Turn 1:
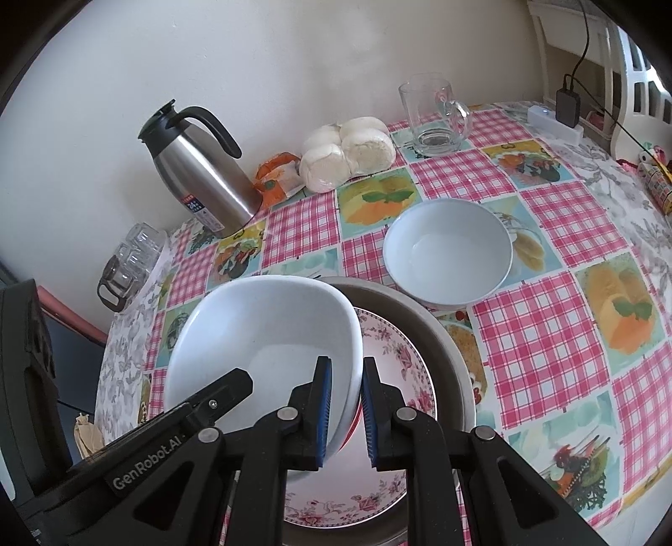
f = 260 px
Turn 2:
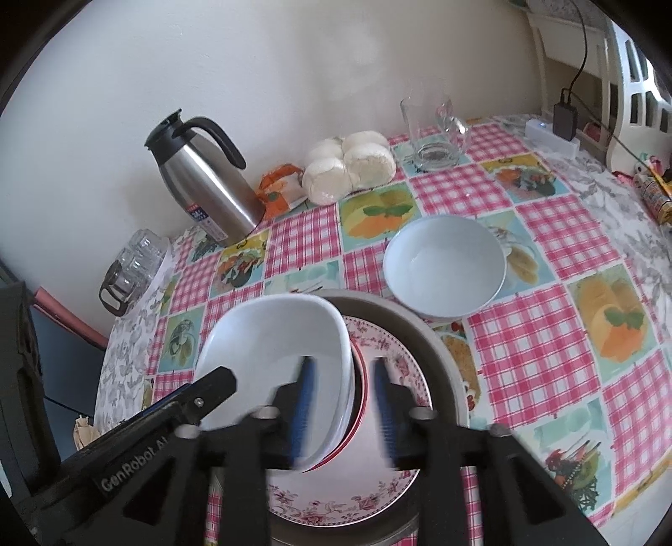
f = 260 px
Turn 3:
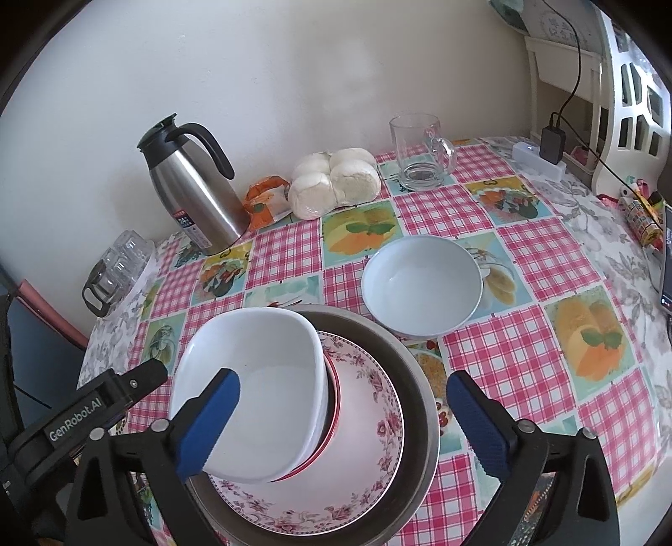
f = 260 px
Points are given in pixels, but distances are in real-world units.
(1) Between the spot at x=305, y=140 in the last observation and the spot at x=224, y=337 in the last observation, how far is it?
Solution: about 0.493 metres
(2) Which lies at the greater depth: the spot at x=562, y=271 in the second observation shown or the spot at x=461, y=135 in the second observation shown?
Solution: the spot at x=461, y=135 in the second observation shown
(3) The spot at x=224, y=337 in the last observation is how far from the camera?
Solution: about 0.172 metres
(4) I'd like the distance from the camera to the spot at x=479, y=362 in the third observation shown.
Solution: about 0.220 metres
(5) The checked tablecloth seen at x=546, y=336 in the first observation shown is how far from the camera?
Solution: about 0.178 metres
